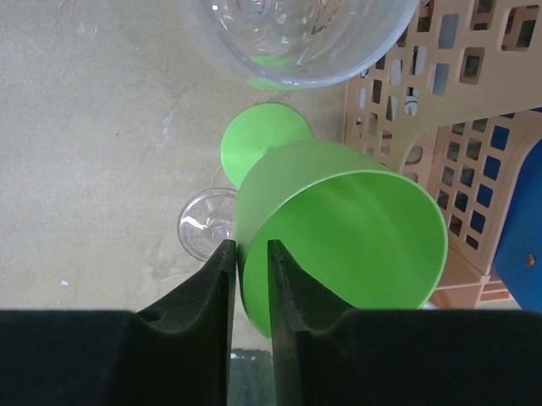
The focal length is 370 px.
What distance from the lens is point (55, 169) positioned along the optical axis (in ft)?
0.86

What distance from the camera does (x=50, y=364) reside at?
31 millimetres

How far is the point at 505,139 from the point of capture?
0.24 metres

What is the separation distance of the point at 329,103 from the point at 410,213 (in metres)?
0.15

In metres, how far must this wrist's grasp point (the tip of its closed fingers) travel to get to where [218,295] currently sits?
0.06

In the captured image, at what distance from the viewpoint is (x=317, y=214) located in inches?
7.84

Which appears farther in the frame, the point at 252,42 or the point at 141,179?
the point at 141,179

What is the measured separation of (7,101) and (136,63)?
0.09 m

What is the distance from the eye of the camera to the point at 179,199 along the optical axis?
29.0 cm

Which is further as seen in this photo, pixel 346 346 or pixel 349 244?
pixel 349 244

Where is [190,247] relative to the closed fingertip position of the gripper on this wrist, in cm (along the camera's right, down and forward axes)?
(-6.1, 2.0, 16.0)

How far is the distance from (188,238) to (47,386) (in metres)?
0.28

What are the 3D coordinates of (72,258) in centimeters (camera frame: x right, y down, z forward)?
(-16.3, 4.5, 29.3)

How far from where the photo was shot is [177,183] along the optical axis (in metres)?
0.28

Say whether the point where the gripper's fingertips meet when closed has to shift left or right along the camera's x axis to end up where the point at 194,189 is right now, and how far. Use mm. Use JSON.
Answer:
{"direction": "left", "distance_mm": 53}

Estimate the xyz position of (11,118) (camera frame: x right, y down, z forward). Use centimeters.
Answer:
(-17.8, -5.8, 24.4)

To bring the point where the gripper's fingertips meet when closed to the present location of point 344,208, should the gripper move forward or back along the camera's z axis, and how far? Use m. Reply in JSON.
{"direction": "forward", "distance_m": 0.044}

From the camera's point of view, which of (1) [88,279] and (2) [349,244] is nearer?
(2) [349,244]

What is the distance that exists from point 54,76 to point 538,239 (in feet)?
1.03

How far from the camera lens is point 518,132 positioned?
22.9 centimetres

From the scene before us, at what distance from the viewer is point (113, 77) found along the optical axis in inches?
9.71

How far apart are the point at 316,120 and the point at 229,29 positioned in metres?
0.09

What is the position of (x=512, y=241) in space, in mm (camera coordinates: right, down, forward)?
(152, 24, 236)

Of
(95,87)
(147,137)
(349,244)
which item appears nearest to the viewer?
(349,244)

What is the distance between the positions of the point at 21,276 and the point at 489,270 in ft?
1.18

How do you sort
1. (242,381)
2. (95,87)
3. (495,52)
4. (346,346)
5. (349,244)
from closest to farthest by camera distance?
(346,346)
(495,52)
(349,244)
(95,87)
(242,381)

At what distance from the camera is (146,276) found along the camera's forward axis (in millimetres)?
312
